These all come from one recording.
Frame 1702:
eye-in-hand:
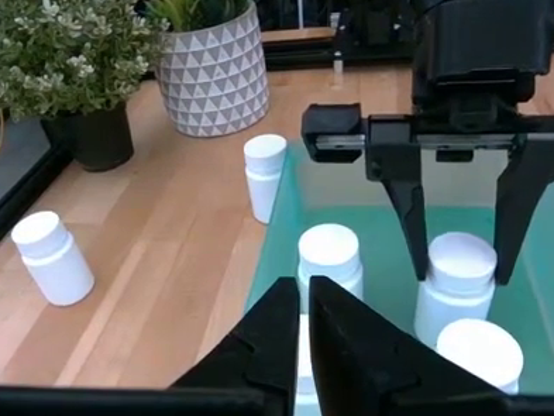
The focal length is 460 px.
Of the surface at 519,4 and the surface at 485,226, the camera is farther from the surface at 485,226.
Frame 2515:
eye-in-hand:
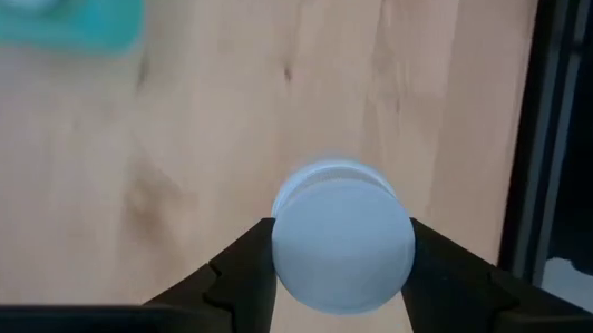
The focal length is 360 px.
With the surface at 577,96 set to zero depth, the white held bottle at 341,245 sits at -13.5 cm.
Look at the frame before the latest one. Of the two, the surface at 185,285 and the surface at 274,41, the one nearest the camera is the surface at 185,285.
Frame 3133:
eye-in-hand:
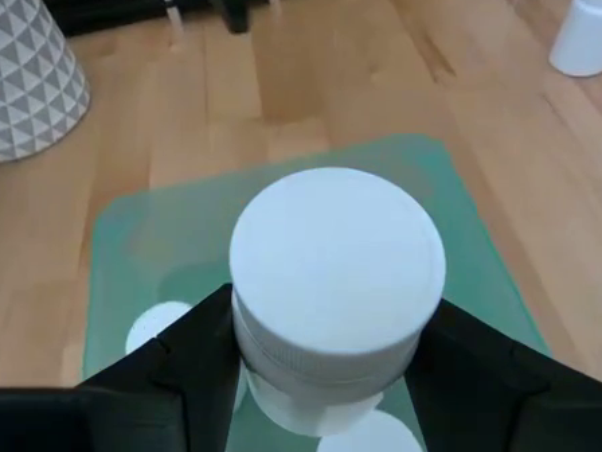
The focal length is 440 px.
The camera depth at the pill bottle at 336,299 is 7.4 cm.
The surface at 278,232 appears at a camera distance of 8.1 cm.
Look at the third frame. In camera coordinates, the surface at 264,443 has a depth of 21.9 cm.
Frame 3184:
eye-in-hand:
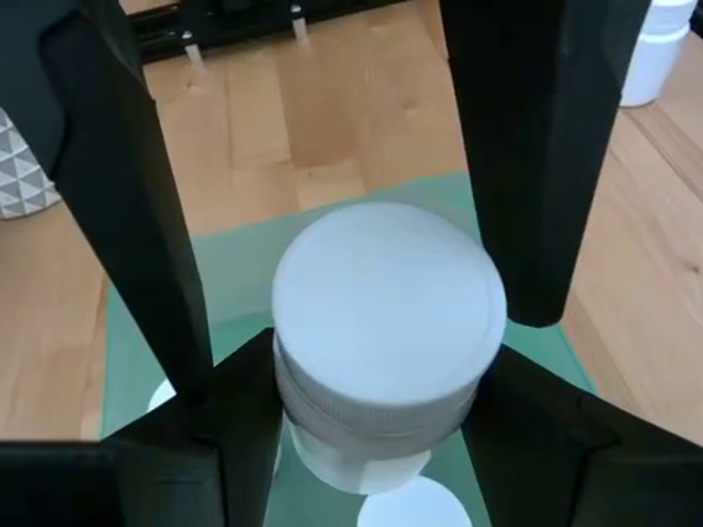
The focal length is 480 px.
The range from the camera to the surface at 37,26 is 5.8 cm.
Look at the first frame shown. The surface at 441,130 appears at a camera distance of 27.3 cm.
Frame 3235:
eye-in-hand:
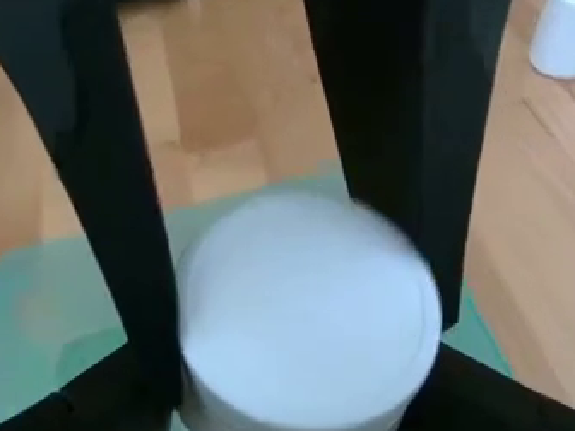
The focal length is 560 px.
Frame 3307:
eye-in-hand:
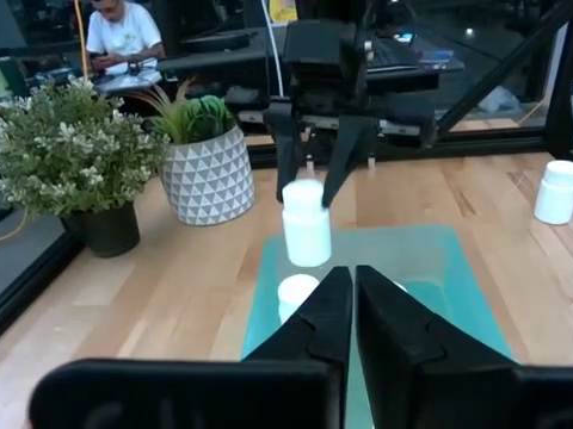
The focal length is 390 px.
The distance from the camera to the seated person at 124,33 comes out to 273.9 cm.
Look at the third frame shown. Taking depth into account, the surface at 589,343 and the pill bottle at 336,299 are 22.3 cm apart.
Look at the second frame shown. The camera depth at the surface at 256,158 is 22.6 cm.
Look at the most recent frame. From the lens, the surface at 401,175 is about 63.4 cm away.
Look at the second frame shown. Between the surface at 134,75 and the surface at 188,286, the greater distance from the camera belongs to the surface at 134,75.
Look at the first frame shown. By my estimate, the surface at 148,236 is 41.9 cm from the camera.
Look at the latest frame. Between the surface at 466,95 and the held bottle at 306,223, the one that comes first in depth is the held bottle at 306,223.
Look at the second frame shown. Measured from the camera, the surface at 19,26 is 22.1 cm away.
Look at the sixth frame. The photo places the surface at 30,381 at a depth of 36.9 cm.
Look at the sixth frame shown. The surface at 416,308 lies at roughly 7.7 cm from the camera.
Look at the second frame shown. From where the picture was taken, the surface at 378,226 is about 9.2 cm away.
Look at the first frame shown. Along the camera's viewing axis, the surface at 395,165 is 27.0 cm out.
